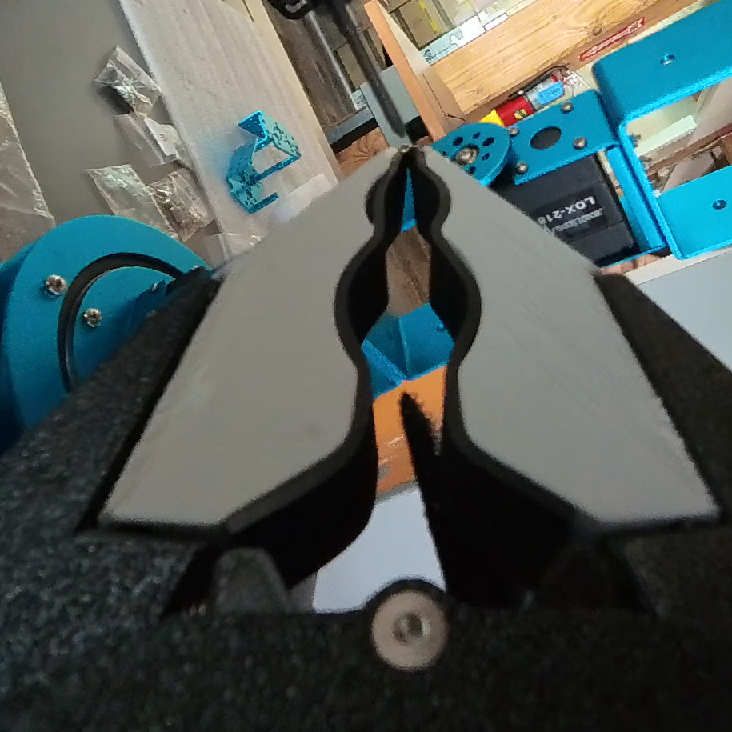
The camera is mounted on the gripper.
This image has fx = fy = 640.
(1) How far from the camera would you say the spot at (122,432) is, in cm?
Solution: Approximately 7.8 centimeters.
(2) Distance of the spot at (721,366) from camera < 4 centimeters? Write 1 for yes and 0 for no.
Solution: 0
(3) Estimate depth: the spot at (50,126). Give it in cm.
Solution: Somewhere near 33.3 centimeters.
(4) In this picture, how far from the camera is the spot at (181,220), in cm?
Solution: Close to 39.9 centimeters.
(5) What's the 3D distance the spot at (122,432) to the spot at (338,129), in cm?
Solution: approx 179.9 centimeters
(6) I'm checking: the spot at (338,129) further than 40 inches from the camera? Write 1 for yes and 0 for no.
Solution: 1
